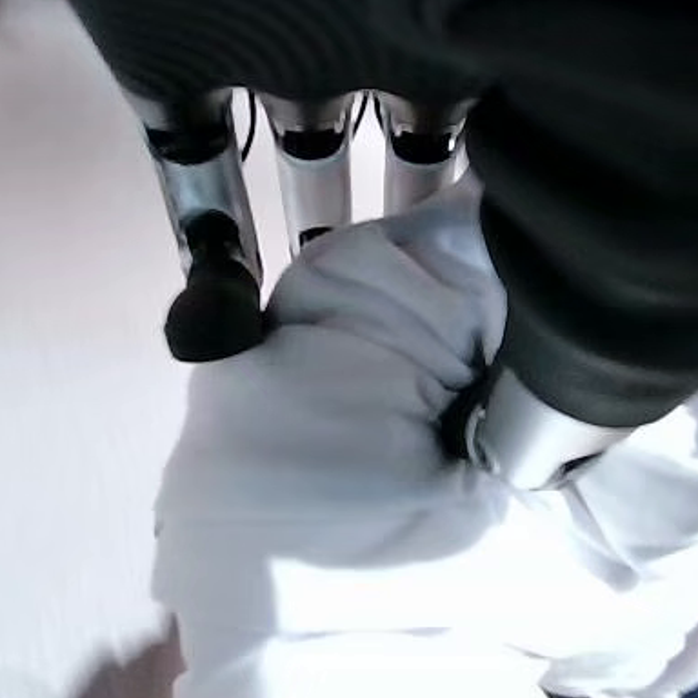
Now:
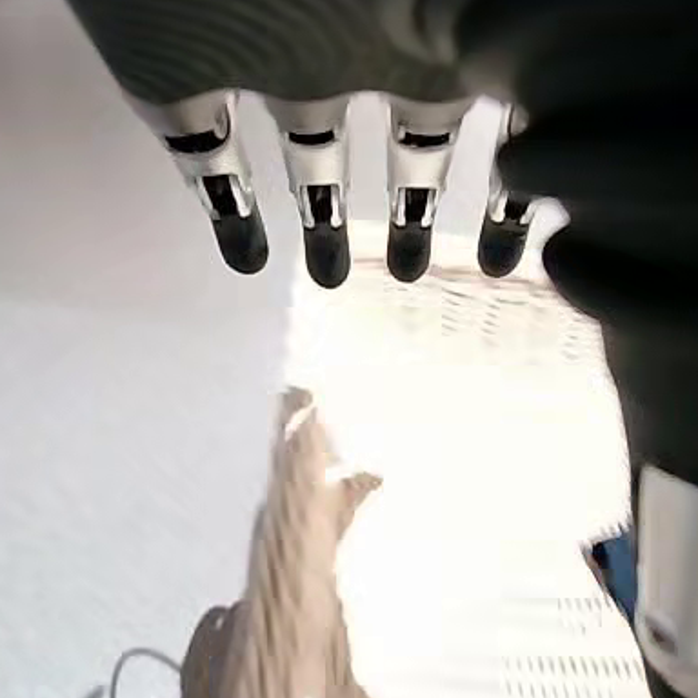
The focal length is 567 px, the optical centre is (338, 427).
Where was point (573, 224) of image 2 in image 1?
on the gripper
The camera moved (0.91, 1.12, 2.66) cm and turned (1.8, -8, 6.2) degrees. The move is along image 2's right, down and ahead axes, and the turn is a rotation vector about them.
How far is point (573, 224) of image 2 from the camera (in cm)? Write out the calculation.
Same point in image 1: it moves with the camera, so can't triangulate
Estimated depth ≈ 6.0 cm
